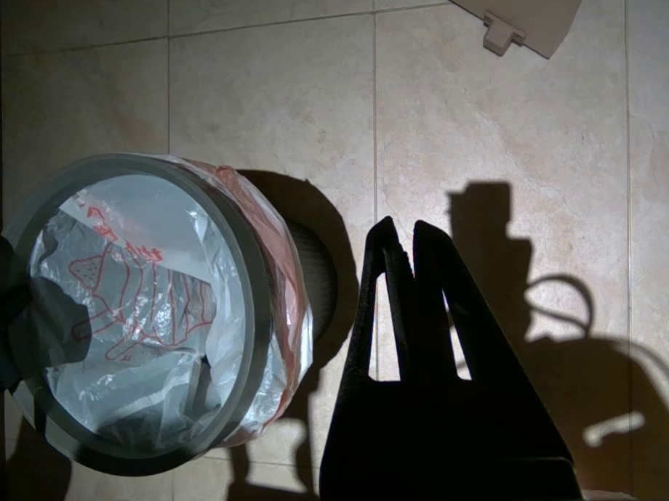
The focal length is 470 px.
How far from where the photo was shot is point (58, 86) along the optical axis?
787 millimetres

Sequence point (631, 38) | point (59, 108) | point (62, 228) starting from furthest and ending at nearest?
point (59, 108) > point (631, 38) > point (62, 228)

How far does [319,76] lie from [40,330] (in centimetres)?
44.1

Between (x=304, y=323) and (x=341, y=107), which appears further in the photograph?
(x=341, y=107)

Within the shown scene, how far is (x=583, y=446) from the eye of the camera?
21.15 inches

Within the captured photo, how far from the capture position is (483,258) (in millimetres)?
573

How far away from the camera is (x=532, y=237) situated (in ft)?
1.817

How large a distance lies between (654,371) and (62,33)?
0.982 metres

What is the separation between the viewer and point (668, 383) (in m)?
0.508

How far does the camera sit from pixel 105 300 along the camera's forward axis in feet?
1.492

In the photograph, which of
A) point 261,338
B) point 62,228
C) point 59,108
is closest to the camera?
point 261,338

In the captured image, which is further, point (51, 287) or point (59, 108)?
point (59, 108)

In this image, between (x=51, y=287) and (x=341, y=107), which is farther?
(x=341, y=107)

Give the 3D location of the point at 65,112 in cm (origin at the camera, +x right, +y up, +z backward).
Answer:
(-42.7, 22.1, -78.1)

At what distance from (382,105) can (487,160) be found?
15.6 centimetres

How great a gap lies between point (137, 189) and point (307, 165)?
0.282 meters

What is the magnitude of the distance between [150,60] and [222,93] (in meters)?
0.135

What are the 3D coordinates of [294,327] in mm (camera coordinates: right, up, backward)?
(-33, -65, -396)

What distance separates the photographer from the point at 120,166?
0.396m

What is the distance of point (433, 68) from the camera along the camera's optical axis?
592mm

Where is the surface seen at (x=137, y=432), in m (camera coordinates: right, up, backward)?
(-0.170, -0.159, -0.418)

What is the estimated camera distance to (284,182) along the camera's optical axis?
0.657 meters

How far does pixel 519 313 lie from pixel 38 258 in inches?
20.17
